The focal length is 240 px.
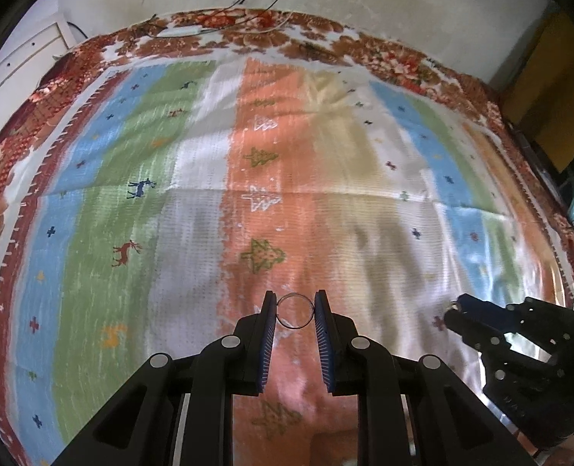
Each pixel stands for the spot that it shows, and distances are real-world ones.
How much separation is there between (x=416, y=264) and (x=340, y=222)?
0.11m

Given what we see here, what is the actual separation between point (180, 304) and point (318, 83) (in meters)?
0.47

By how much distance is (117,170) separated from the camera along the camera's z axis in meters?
0.24

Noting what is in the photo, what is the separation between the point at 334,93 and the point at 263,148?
245 mm

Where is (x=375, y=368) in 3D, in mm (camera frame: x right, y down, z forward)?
(28, 43, 62)

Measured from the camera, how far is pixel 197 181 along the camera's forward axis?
0.25 metres

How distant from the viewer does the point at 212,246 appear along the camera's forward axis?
21.8cm

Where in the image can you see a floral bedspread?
(252, 23)

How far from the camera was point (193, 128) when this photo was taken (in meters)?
0.29

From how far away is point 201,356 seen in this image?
68 millimetres

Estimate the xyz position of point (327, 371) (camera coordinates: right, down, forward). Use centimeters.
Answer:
(1.4, 4.8, 7.1)

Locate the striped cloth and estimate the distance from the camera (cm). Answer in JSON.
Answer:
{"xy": [175, 238], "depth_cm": 21.4}

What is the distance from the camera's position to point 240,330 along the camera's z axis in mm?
87

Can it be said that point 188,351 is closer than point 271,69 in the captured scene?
Yes

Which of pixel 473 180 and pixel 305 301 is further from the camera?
pixel 473 180

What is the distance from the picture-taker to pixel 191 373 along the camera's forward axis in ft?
0.22

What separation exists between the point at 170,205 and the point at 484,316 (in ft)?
0.99

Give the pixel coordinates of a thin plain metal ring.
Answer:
[295,294]

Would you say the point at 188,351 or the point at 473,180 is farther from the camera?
the point at 473,180

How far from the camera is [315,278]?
221 millimetres
